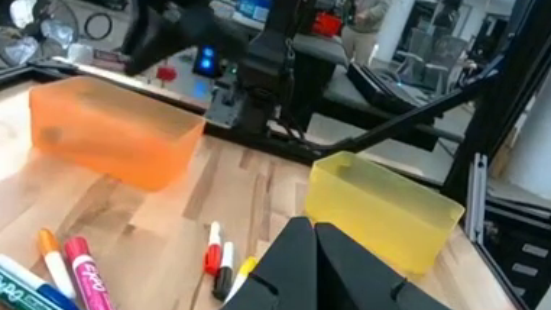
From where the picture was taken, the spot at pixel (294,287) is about 7.3 cm away.
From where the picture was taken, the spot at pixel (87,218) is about 44.0 cm away.
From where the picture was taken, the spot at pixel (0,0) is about 347.1 cm away.
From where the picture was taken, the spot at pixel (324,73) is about 109.1 cm away.
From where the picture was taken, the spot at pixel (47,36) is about 298.4 cm away.
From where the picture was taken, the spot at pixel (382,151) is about 93.9 cm away.
